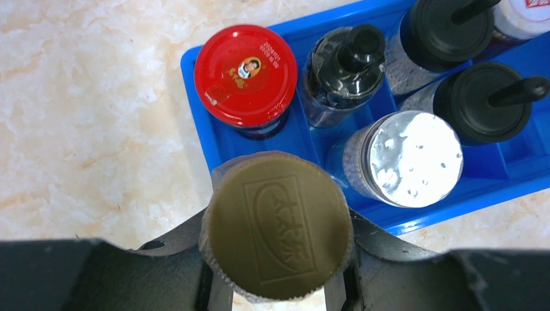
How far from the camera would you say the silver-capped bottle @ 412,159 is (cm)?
around 15.9 cm
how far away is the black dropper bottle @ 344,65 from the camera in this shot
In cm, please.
around 19.0 cm
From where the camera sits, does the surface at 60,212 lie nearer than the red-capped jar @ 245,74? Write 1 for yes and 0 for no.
0
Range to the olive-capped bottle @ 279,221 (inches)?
around 3.3 in
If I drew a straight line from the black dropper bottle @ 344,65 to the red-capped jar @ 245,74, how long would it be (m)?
around 0.068 m
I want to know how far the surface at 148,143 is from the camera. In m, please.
around 0.313 m
